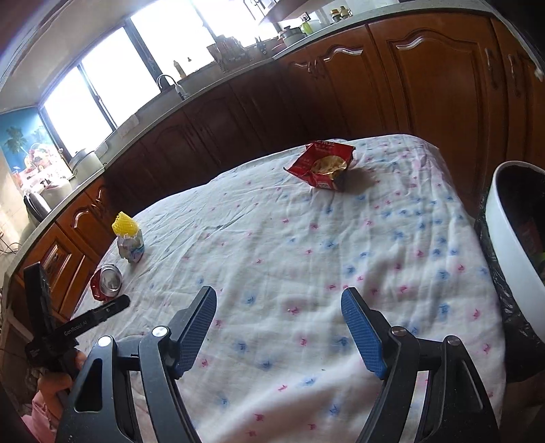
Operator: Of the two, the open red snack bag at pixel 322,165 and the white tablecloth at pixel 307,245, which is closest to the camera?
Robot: The white tablecloth.
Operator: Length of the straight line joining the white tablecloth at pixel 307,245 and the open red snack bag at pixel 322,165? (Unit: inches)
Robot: 4.3 in.
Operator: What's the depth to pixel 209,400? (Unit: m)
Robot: 0.124 m.
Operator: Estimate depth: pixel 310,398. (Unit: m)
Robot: 0.097 m.
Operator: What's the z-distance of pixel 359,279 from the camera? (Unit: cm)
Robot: 15.1 cm.
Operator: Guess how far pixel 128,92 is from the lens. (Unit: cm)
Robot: 124.9 cm.
